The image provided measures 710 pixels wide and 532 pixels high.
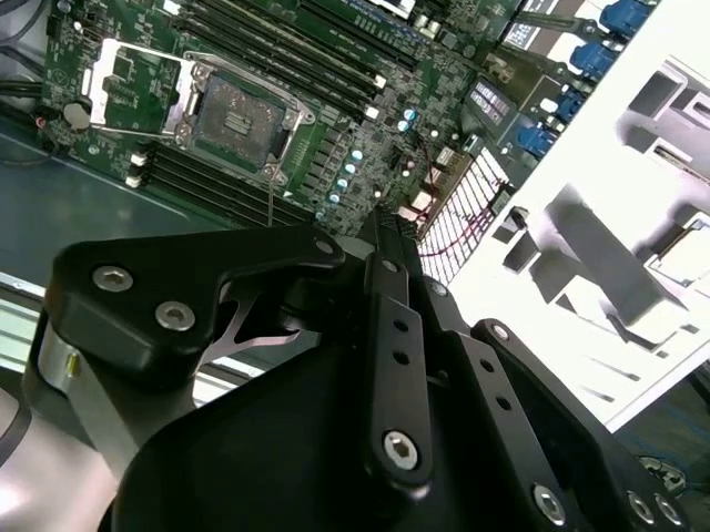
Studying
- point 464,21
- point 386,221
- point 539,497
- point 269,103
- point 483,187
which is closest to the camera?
point 539,497

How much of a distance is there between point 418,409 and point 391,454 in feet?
0.04

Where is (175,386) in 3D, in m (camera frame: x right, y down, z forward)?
(-0.029, 0.020, 0.072)

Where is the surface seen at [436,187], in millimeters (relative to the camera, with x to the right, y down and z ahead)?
(64, -59, 339)

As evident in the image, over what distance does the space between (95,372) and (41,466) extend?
418mm

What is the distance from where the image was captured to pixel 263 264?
0.10 meters

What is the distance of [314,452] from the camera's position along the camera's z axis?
2.55 inches

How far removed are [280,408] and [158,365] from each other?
20mm

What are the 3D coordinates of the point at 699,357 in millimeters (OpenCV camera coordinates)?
(374, 101, 470)

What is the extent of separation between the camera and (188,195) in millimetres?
367

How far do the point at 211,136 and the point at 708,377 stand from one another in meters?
1.35

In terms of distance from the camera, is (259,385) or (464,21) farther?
(464,21)

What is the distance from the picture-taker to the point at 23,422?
0.39 m

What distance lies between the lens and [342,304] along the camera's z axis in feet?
0.36

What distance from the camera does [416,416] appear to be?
0.07m

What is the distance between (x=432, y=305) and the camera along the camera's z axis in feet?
0.38

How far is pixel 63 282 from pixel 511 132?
21.5 centimetres

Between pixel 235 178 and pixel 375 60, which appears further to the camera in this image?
pixel 235 178

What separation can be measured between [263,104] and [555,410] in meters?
0.30

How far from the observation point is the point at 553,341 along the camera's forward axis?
46.7 cm

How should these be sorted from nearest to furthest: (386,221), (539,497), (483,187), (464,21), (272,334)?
(539,497) < (272,334) < (386,221) < (483,187) < (464,21)

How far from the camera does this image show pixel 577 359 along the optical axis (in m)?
0.48

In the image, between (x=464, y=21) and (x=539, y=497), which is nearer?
(x=539, y=497)
